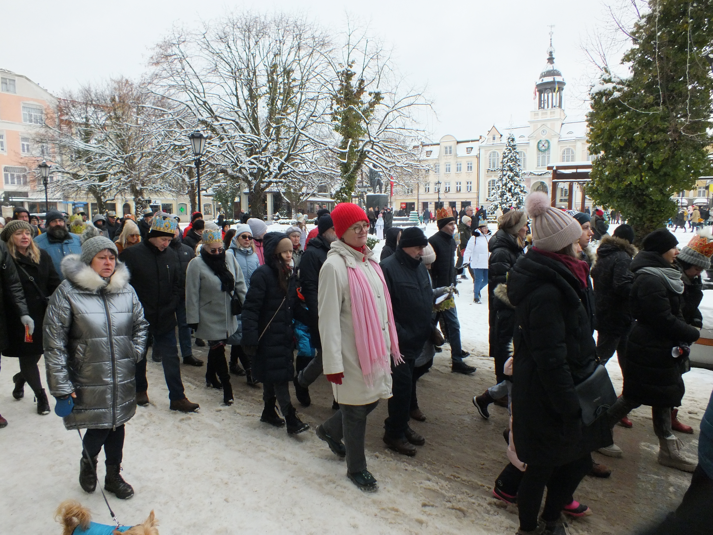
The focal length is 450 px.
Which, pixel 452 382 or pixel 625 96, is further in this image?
pixel 625 96

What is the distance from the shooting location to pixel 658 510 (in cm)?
284

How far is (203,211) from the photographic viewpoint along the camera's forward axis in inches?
2689

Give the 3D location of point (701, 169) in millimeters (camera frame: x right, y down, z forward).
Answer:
(8480, -2417, 11094)

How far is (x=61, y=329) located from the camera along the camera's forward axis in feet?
9.96

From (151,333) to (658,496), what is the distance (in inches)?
204

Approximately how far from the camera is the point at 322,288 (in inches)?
129

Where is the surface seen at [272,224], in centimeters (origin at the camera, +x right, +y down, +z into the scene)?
(-311, -158, 1673)

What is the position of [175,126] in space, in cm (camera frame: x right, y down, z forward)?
(-903, -701, 2244)

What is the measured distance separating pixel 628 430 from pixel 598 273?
5.28 ft

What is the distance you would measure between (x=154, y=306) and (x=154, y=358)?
2.42 meters

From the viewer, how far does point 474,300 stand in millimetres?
10484

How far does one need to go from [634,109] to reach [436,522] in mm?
11499

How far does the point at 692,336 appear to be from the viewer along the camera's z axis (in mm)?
3447

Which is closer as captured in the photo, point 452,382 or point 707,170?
point 452,382

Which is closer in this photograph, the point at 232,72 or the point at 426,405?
the point at 426,405

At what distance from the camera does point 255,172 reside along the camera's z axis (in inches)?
879

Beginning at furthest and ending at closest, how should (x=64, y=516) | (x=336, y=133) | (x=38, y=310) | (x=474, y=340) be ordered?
(x=336, y=133) > (x=474, y=340) > (x=38, y=310) > (x=64, y=516)

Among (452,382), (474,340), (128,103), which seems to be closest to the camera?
(452,382)

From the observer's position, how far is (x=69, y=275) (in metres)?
3.12

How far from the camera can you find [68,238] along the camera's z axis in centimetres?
661

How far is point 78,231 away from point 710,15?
555 inches

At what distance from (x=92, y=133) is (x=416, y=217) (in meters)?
27.3
